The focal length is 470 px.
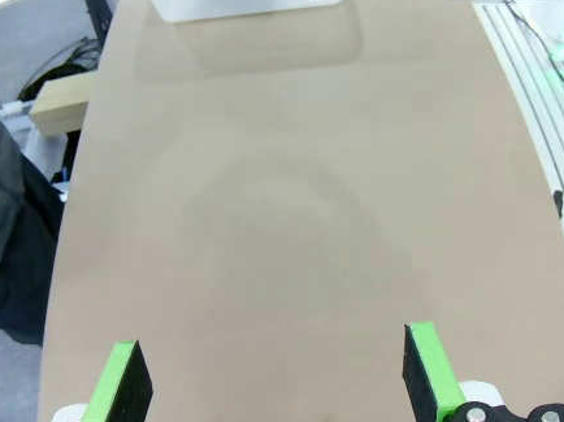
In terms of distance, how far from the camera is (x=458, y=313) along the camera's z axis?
1.485ft

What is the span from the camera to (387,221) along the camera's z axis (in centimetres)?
50.9

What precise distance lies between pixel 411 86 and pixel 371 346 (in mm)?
345

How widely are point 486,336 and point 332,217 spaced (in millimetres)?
210

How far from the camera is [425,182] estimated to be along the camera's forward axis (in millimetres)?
528

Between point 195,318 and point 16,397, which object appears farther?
point 16,397

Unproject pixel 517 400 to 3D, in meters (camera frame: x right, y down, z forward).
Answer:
(0.234, 0.187, 0.402)

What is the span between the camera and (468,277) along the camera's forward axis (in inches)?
18.47

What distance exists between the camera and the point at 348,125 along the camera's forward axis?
22.66 inches

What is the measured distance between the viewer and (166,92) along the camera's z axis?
24.85 inches

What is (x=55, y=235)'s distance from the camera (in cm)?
80.1

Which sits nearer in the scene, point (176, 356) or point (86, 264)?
point (176, 356)

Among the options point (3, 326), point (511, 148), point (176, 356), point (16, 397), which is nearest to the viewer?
point (176, 356)

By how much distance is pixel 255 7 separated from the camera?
67.5 centimetres

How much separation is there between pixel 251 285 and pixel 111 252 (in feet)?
0.563

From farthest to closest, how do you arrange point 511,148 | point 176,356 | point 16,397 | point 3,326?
1. point 16,397
2. point 3,326
3. point 511,148
4. point 176,356

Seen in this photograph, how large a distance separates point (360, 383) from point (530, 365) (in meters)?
0.178

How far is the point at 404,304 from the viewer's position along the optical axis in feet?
1.520

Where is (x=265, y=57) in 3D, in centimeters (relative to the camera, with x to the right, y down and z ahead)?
(-2.2, -21.7, 64.5)

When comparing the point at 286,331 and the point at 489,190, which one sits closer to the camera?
the point at 286,331

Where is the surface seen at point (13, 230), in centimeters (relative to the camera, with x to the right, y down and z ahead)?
(-42.3, 3.1, 66.4)

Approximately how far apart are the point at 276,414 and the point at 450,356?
0.588 feet

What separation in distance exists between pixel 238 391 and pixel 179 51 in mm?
490
